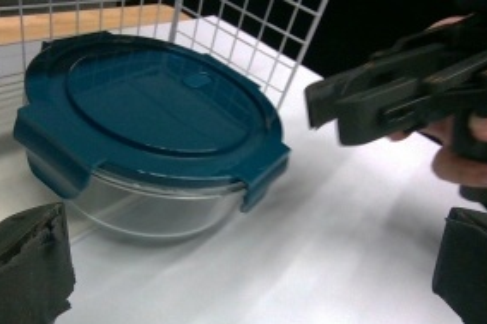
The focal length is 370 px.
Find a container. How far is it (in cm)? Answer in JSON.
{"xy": [150, 110], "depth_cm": 20.6}
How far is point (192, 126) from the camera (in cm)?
20.7
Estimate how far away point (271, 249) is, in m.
0.268
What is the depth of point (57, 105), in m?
0.188
